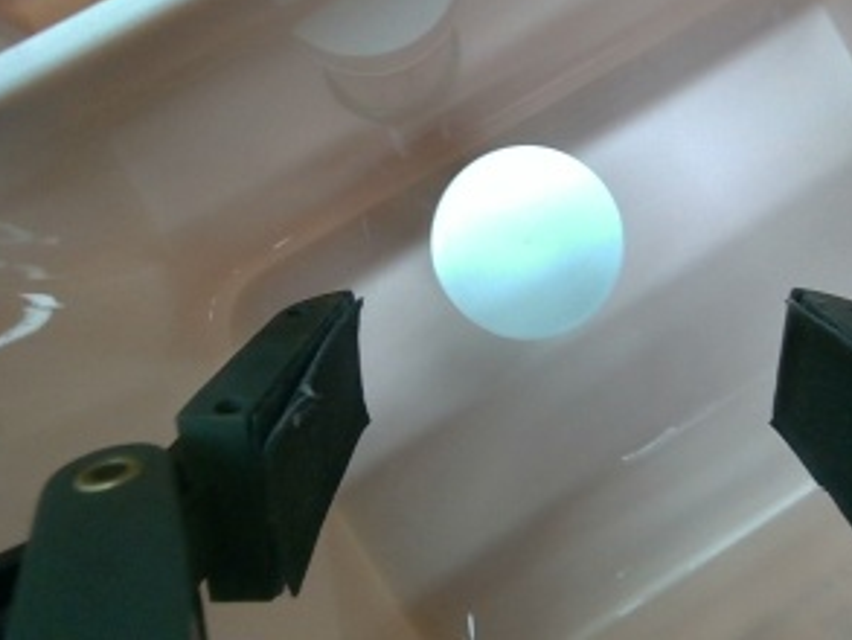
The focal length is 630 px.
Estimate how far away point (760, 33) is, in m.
0.190
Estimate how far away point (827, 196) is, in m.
0.194
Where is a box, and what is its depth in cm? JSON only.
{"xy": [792, 161], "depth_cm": 19.3}
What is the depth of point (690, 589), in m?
0.194
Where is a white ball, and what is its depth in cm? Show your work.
Position in the image: (527, 240)
Edges: (431, 242), (623, 242)
Apparent span = 623 − 431 = 192 px
Physical span ≈ 4.0 cm
Distance from the camera = focal length × physical span / apparent span = 630 × 4.0 / 192 = 13.1 cm
